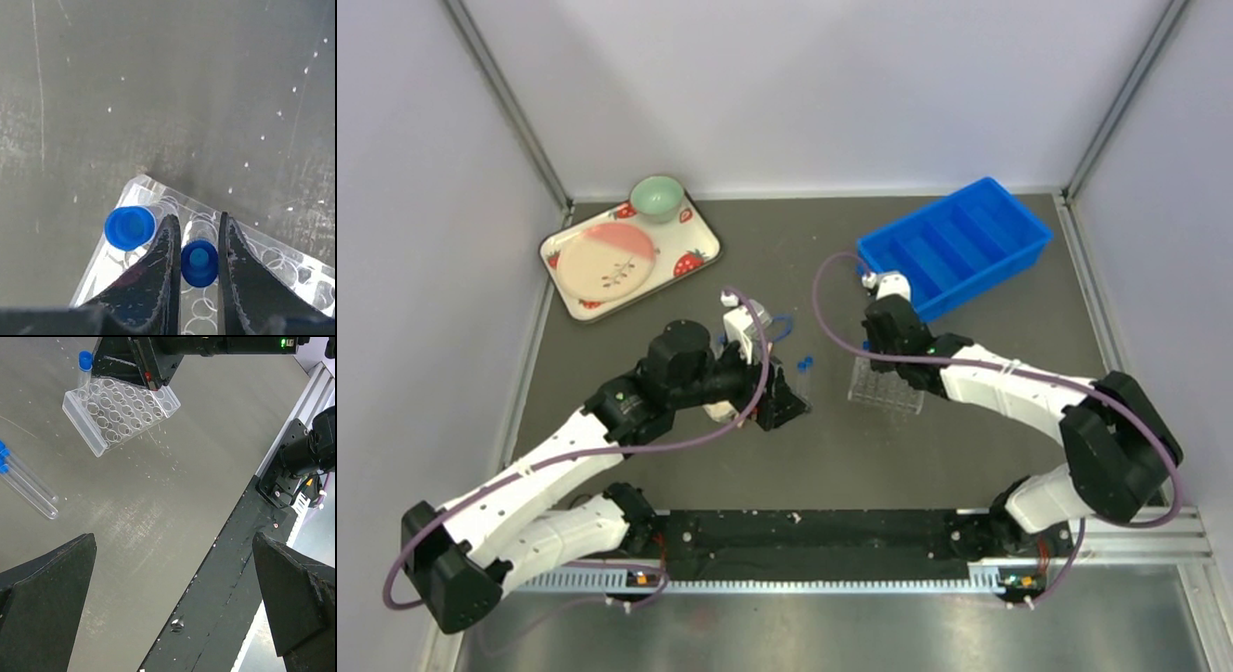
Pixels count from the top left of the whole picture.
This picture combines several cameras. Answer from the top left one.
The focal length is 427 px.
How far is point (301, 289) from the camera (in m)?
0.213
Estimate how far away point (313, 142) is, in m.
0.210
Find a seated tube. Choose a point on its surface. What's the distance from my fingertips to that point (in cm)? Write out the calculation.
Where the fingertips would meet: pixel (205, 225), depth ≈ 14.9 cm
Seated tube: pixel (130, 225), depth ≈ 12.1 cm
Forward = object depth - fingertip depth = 12.1 - 14.9 = -2.8 cm
Right of the fingertips ≈ -2.0 cm
Down from the fingertips ≈ -0.4 cm
Total distance = sqrt(forward^2 + right^2 + down^2) = sqrt((-2.8)^2 + (-2.0)^2 + (-0.4)^2) = 3.5 cm
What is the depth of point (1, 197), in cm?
21.3
